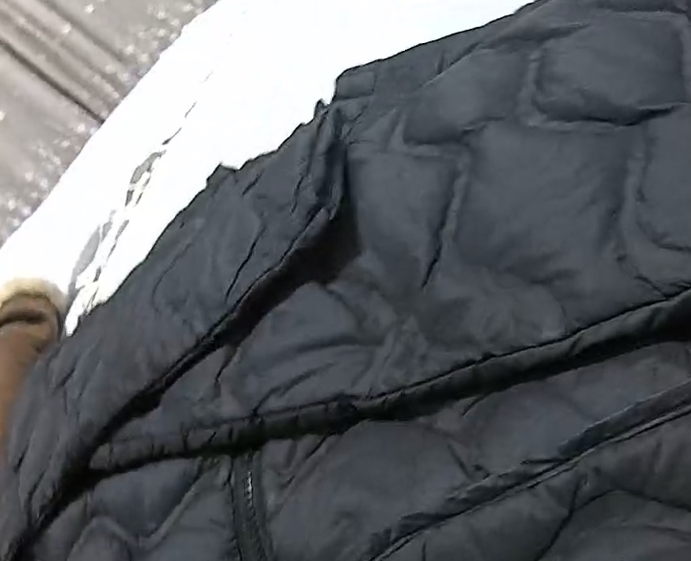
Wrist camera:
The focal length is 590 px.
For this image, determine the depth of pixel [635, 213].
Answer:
around 17.8 centimeters
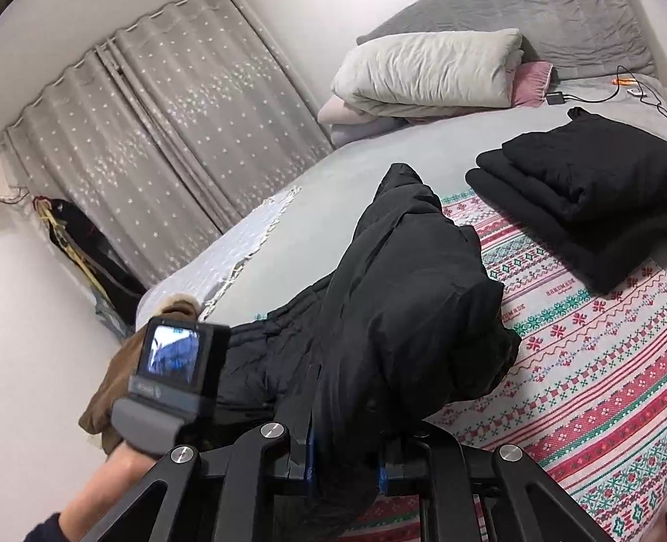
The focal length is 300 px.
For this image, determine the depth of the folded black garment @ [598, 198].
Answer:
around 19.4 centimeters
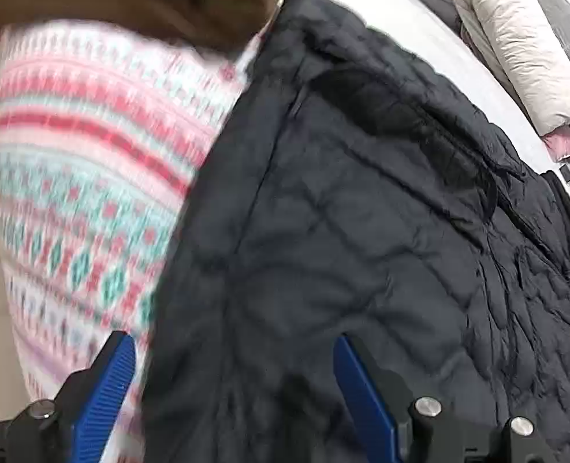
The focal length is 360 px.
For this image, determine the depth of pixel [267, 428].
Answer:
around 12.2 centimeters
